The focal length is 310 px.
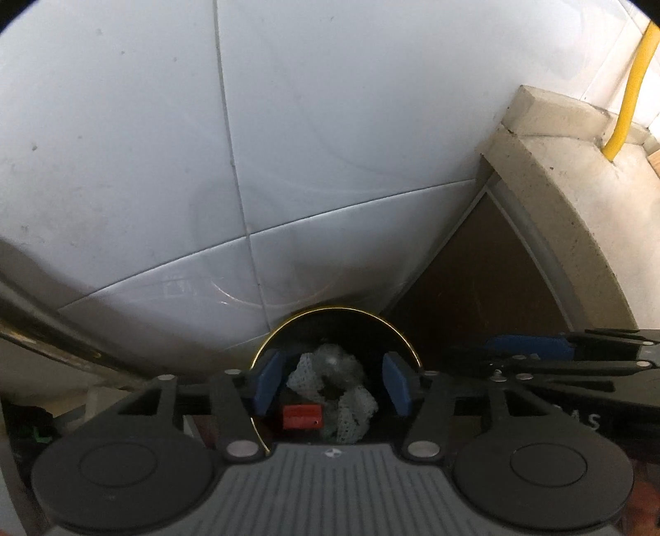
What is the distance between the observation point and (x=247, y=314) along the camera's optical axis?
33.5cm

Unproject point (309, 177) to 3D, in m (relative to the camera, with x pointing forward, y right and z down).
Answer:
(0.182, -0.014, -0.068)

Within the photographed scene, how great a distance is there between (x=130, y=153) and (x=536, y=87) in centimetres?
27.4

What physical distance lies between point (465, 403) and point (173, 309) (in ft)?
0.82

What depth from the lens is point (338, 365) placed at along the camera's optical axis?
48.7 cm

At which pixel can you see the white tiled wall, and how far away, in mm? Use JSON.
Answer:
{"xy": [165, 144], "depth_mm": 116}

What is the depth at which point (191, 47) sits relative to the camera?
0.08m

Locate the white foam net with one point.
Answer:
(355,408)

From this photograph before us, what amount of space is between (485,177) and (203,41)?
0.895 feet

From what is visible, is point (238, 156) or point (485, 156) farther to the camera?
point (485, 156)

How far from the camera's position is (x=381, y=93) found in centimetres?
14.0

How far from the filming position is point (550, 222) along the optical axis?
0.618ft

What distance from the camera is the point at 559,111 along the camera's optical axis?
0.569 feet

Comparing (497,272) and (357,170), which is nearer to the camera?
(357,170)

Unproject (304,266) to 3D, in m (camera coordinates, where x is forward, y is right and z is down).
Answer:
(0.290, -0.026, -0.019)

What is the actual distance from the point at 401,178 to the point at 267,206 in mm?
105

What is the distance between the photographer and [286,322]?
0.38 metres

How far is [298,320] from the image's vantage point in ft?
1.29

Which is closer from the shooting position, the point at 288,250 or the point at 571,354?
the point at 571,354
